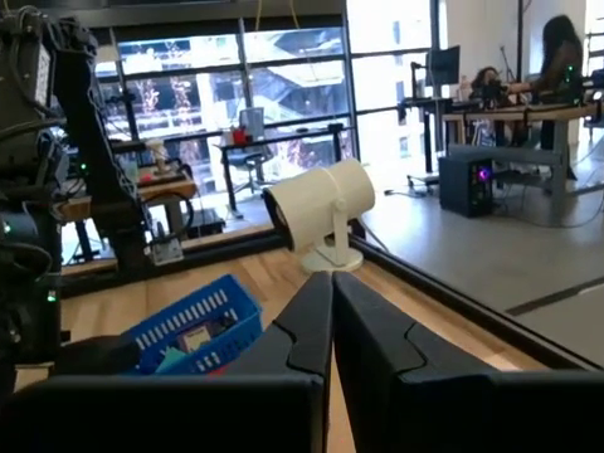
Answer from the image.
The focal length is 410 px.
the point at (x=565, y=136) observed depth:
2.9 meters
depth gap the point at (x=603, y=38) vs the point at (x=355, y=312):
3.5 meters
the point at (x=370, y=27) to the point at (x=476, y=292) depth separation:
2.3 meters
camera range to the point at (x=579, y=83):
2.9 meters
